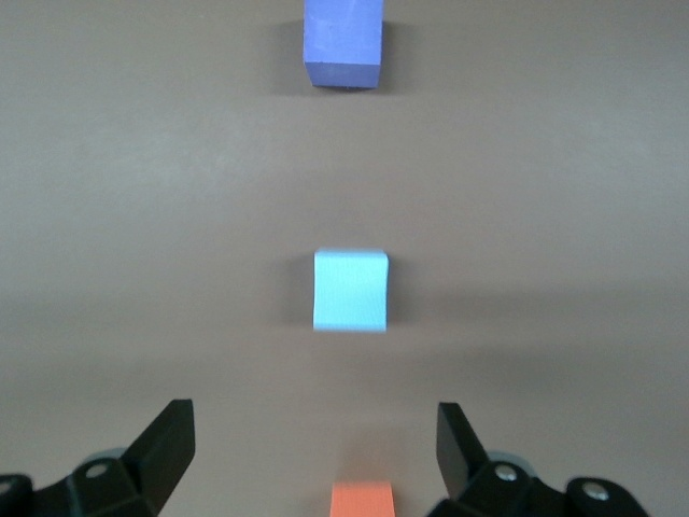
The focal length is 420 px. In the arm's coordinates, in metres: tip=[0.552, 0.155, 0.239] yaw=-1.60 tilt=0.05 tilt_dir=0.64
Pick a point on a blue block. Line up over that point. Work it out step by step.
Blue block: at (342, 29)
Going straight down, the gripper lands at: (338, 315)
Error right in the image ≈ 0.006 m
Error up in the image ≈ 0.224 m
Image right, in the arm's axes = (cos(yaw), sin(yaw)) = (cos(-1.60), sin(-1.60)) = (-0.029, -1.000)
Image up, in the arm's axes = (-sin(yaw), cos(yaw)) = (1.000, -0.029)
Move = error right * image right + error up * image up = 0.006 * (-0.029, -1.000) + 0.224 * (1.000, -0.029) = (0.224, -0.012) m
Target = tip + move = (0.552, 0.155) + (0.224, -0.012) = (0.776, 0.143) m
Distance to move = sqrt(0.224^2 + (-0.012)^2) = 0.224 m
Lined up to begin with (within 0.02 m)? 0.224 >= 0.02, so no
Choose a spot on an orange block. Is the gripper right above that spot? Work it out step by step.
Orange block: at (355, 500)
Going straight down, the gripper lands at: (338, 315)
Error right in the image ≈ 0.012 m
Error up in the image ≈ -0.195 m
Image right, in the arm's axes = (cos(yaw), sin(yaw)) = (cos(-1.60), sin(-1.60)) = (-0.029, -1.000)
Image up, in the arm's axes = (-sin(yaw), cos(yaw)) = (1.000, -0.029)
Move = error right * image right + error up * image up = 0.012 * (-0.029, -1.000) + (-0.195) * (1.000, -0.029) = (-0.195, -0.006) m
Target = tip + move = (0.552, 0.155) + (-0.195, -0.006) = (0.357, 0.149) m
Distance to move = sqrt((-0.195)^2 + (-0.006)^2) = 0.195 m
Lined up (within 0.02 m)? 0.195 >= 0.02, so no
